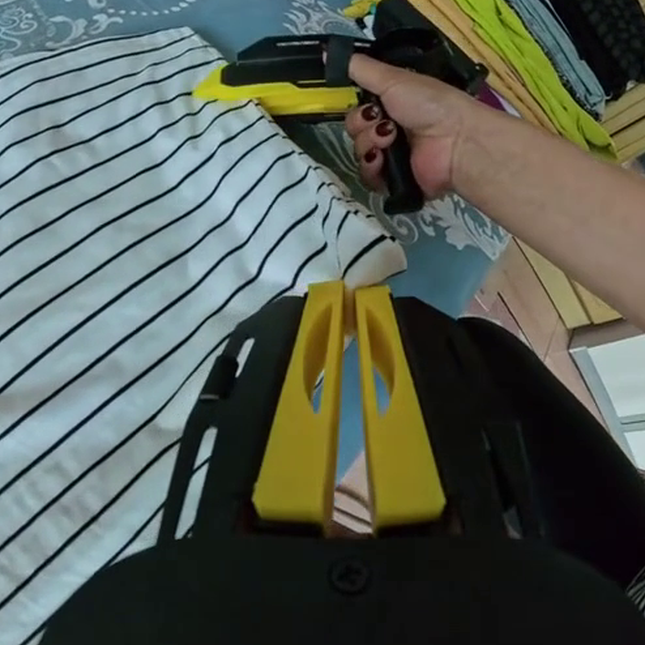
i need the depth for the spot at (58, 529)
0.20 metres
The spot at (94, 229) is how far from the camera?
0.27 metres
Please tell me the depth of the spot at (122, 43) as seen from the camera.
0.30 metres
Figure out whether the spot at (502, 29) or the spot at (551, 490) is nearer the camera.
the spot at (551, 490)
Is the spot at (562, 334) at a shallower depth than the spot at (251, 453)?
no
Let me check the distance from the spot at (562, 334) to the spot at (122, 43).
2.19 metres
